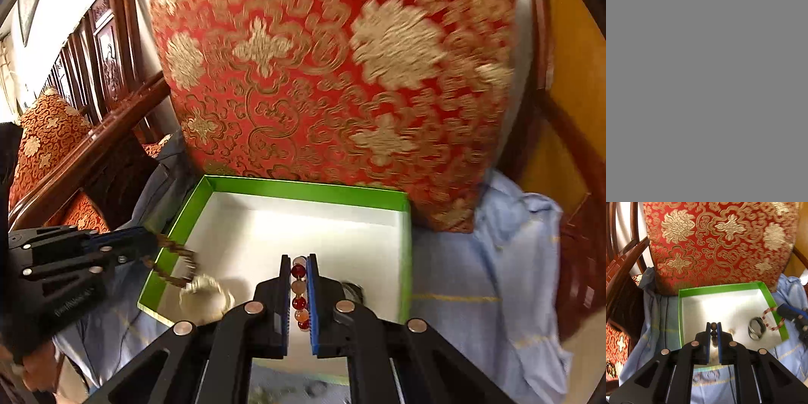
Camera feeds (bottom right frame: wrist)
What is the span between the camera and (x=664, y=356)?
2.48 inches

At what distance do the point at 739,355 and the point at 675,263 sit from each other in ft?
0.764

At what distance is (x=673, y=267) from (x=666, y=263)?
21 mm

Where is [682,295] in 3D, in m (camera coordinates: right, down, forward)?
(-0.072, -0.022, 0.276)

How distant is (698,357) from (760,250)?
10.27 inches

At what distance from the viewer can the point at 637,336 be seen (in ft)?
0.615

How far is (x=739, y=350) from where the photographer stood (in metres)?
0.069

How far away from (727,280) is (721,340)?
21.4 centimetres

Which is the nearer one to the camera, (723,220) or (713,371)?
(723,220)

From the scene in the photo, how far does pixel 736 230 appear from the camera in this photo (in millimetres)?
157

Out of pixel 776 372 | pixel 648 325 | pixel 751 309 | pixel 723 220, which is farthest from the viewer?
pixel 751 309

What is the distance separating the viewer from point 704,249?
194mm

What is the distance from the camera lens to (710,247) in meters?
0.192

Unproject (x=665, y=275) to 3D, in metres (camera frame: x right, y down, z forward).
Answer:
(-0.118, -0.076, 0.247)

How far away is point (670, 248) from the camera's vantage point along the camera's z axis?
0.611 feet

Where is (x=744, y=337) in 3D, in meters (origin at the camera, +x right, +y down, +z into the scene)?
(0.107, 0.099, 0.254)

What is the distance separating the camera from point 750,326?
0.838 ft

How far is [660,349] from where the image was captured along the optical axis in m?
0.227

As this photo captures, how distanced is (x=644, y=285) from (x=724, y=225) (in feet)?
0.936

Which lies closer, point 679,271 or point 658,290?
point 679,271

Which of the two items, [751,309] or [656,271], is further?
[751,309]

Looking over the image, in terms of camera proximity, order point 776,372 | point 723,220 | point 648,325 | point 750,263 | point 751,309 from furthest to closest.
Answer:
point 751,309 → point 750,263 → point 648,325 → point 723,220 → point 776,372

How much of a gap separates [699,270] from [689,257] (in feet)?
0.152
